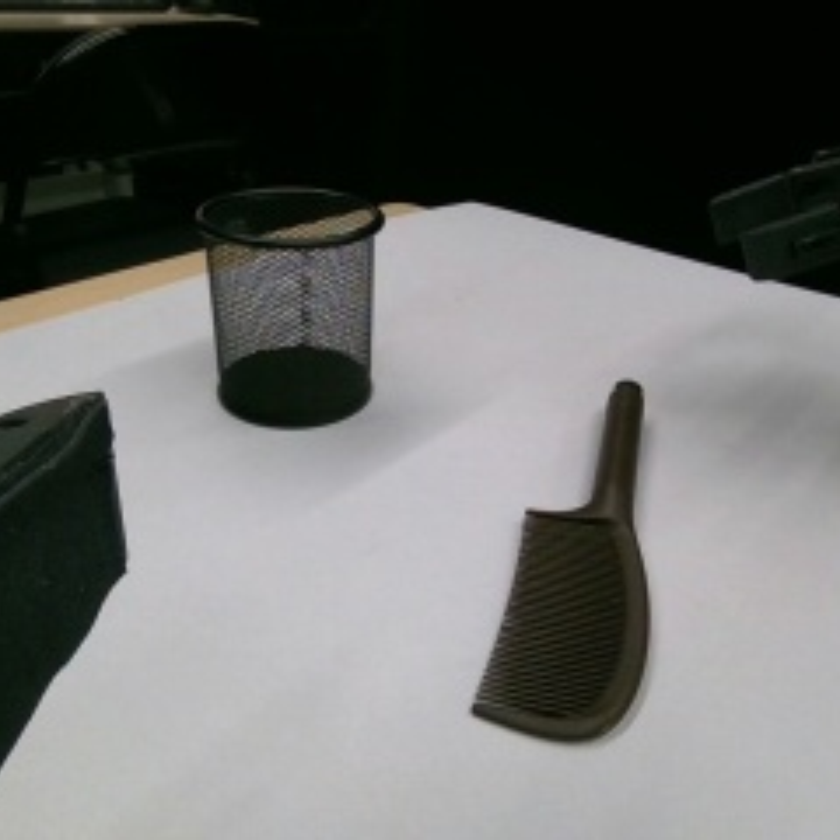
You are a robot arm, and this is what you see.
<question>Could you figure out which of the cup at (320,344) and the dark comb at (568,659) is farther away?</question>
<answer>That would be the cup.</answer>
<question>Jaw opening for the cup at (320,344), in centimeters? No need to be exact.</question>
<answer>8 centimeters, roughly.</answer>
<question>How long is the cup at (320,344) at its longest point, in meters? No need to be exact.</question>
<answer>It comes to about 0.13 meters.</answer>
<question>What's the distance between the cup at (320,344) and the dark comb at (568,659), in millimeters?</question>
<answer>My estimate is 188 millimeters.</answer>
